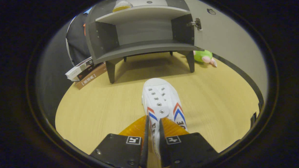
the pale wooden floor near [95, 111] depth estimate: 19.1 cm
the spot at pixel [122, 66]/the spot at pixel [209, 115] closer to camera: the spot at pixel [209, 115]
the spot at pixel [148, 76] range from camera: 32.5 cm
